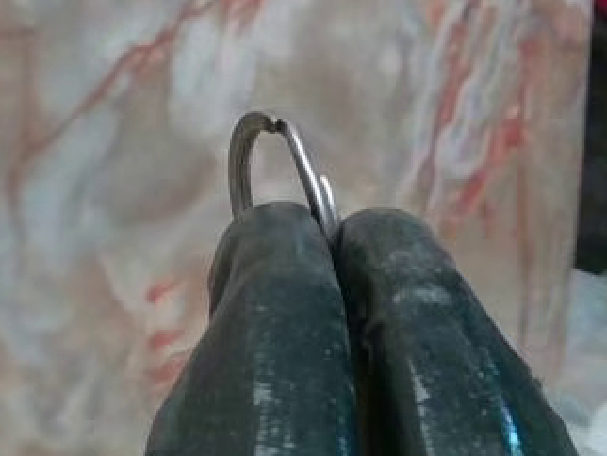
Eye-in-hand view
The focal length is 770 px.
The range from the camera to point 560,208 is 0.82 m.
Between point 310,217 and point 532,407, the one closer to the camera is point 532,407.
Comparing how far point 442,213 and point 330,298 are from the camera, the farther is point 442,213.
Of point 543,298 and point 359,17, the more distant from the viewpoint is point 543,298.
